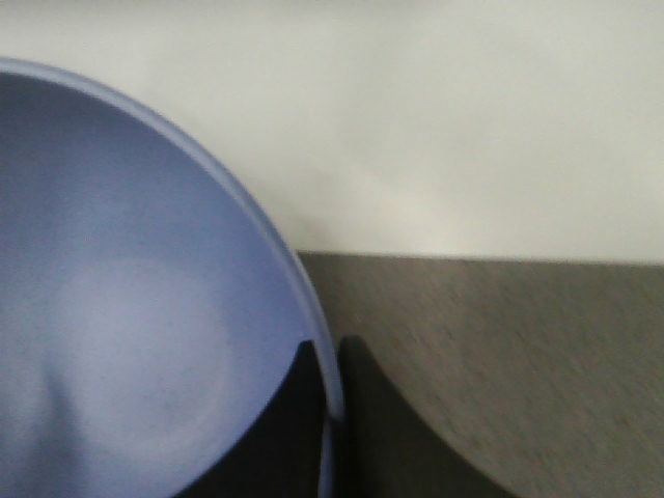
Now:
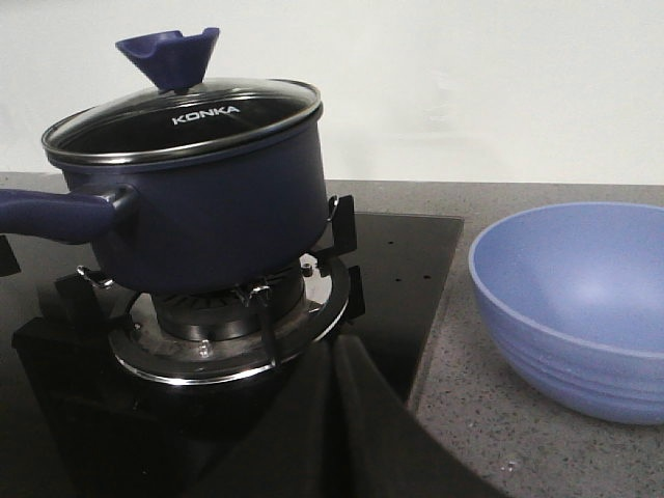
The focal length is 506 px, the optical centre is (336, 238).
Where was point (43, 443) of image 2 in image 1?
out of view
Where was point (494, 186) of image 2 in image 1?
[396, 267]
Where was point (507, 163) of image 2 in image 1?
[410, 234]
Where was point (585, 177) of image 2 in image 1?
[499, 247]
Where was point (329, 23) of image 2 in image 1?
[147, 85]
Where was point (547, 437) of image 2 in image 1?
out of view
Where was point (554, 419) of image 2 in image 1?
out of view
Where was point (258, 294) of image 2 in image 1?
out of view
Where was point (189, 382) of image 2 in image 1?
out of view
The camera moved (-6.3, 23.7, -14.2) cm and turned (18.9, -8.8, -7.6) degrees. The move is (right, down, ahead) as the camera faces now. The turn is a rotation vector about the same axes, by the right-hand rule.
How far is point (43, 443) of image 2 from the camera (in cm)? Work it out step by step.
Match in image 1: out of view, so can't triangulate
Depth ~ 29.0 cm
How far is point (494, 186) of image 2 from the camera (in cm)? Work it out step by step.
Match in image 1: (396, 267)
Lens distortion: small
Corrected for the turn = (396, 267) rotated by (-18.9, 8.8, 7.6) degrees = (469, 463)
Parallax in y = 463 - 186 = 277 px
Pixels from centre = 463 - 238 = 225 px
Depth = (focal length * move down - pixels from centre * move ahead) / parallax = (506 * 23.7 - 225 * (-14.2)) / 277 = (11992.2 - (-3195)) / 277 = 15187.2 / 277 = 54.8 cm
